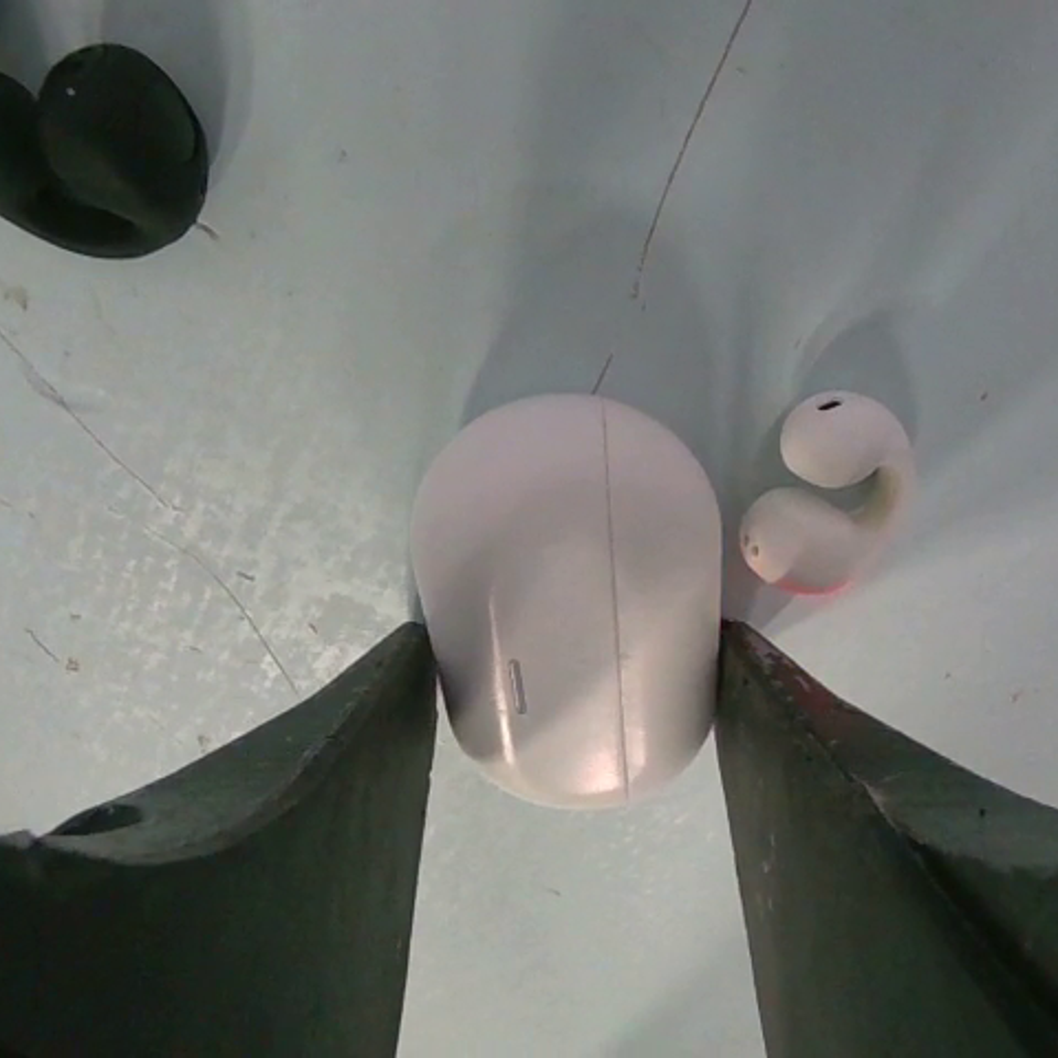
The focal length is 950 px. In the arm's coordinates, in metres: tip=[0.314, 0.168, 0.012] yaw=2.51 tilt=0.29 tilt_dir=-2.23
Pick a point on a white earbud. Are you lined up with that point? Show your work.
White earbud: at (805, 541)
Where the gripper would land: (573, 641)
Offset right in the picture ≈ 0.031 m
Offset up in the picture ≈ 0.025 m
Picture right, in the arm's axes = (cos(yaw), sin(yaw)) = (cos(2.51), sin(2.51)) = (-0.807, 0.590)
Picture up, in the arm's axes = (-sin(yaw), cos(yaw)) = (-0.590, -0.807)
Move = offset right * picture right + offset up * picture up = 0.031 * (-0.807, 0.590) + 0.025 * (-0.590, -0.807) = (-0.040, -0.002) m
Target = tip + move = (0.314, 0.168) + (-0.040, -0.002) = (0.274, 0.166) m
Distance to move = sqrt((-0.040)^2 + (-0.002)^2) = 0.040 m
Lined up (within 0.02 m)? 0.040 >= 0.02, so no
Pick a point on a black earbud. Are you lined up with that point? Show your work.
Black earbud: at (78, 159)
Where the gripper would land: (573, 641)
Offset right in the picture ≈ -0.049 m
Offset up in the picture ≈ 0.076 m
Picture right, in the arm's axes = (cos(yaw), sin(yaw)) = (cos(2.51), sin(2.51)) = (-0.807, 0.590)
Picture up, in the arm's axes = (-sin(yaw), cos(yaw)) = (-0.590, -0.807)
Move = offset right * picture right + offset up * picture up = -0.049 * (-0.807, 0.590) + 0.076 * (-0.590, -0.807) = (-0.005, -0.090) m
Target = tip + move = (0.314, 0.168) + (-0.005, -0.090) = (0.309, 0.078) m
Distance to move = sqrt((-0.005)^2 + (-0.090)^2) = 0.090 m
Lined up (within 0.02 m)? 0.090 >= 0.02, so no
